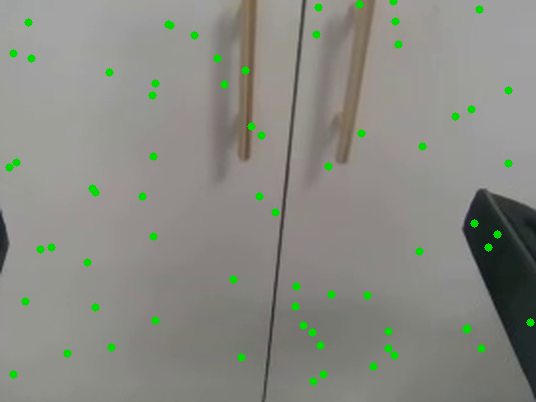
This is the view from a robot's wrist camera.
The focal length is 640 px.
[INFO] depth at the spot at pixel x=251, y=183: 545 mm.
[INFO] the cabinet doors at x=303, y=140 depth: 519 mm.
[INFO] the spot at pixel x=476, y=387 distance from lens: 761 mm.
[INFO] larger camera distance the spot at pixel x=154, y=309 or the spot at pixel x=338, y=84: The spot at pixel x=154, y=309.
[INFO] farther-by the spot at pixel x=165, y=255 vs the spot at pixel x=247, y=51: 167 mm.
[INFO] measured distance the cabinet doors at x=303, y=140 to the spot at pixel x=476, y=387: 424 mm.
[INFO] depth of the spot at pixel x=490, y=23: 460 mm.
